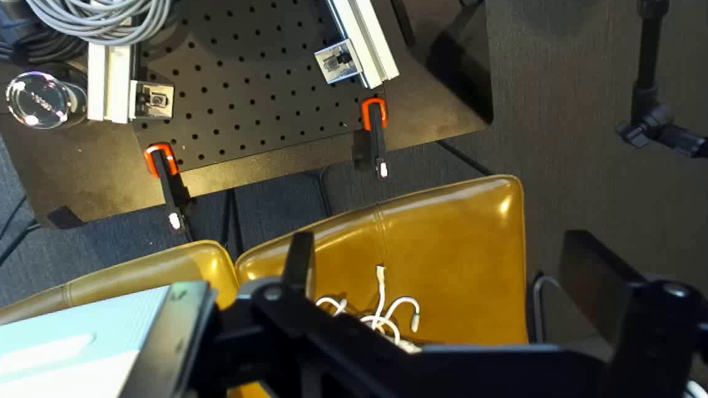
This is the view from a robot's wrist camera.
**Question:** Guess how far the point at (x=641, y=169) is from the lens.
**Answer:** 1.740 m

**Question:** quick q: the tan leather chair seen at (x=457, y=237) farther from cam than the spot seen at (x=647, y=114)?
**Answer:** yes

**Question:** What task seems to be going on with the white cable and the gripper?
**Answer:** Possibly picking up the cable from the seat

**Question:** Camera-to-perforated plate seen at (x=235, y=94) range?
**Answer:** 0.535 m

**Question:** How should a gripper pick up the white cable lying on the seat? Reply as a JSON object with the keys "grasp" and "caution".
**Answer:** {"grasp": "pinch a loose section of the cable gently from above", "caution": "avoid pulling on the connector ends or scraping the seat"}

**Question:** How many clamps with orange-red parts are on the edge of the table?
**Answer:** Two clamps

